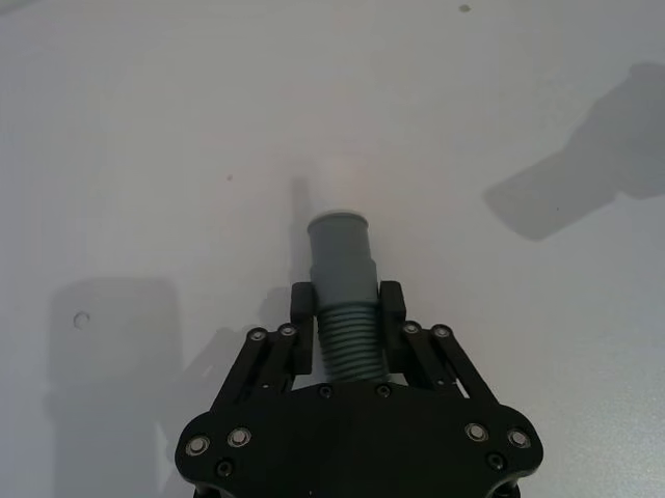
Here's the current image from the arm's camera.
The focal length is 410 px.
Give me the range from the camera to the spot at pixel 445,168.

196 millimetres

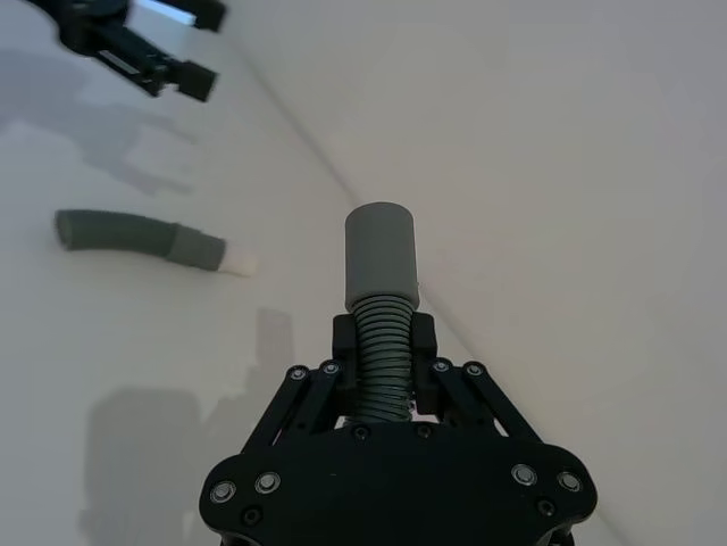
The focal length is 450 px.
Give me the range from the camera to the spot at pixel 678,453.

411 millimetres

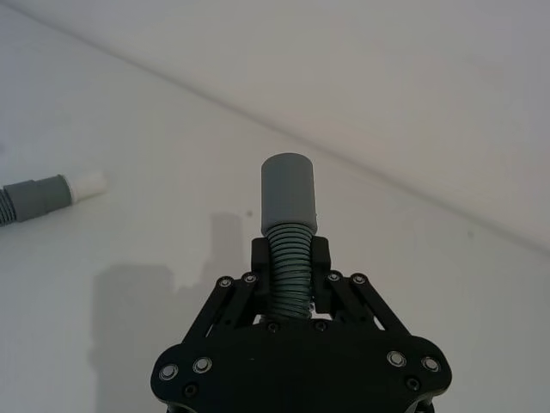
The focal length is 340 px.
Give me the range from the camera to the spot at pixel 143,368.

187 millimetres

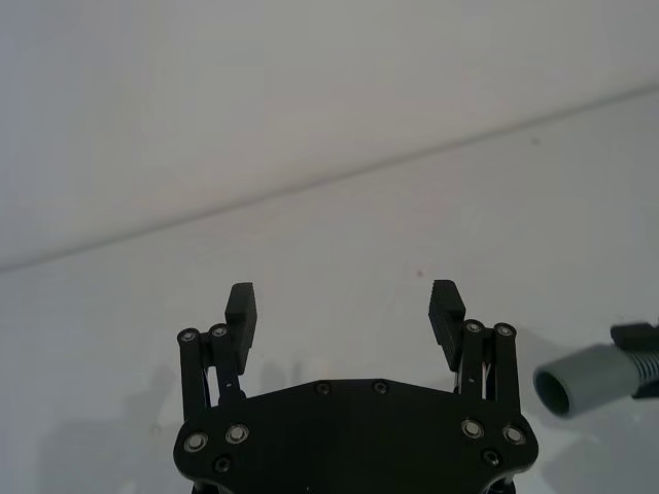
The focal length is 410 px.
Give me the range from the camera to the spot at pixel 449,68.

423 millimetres

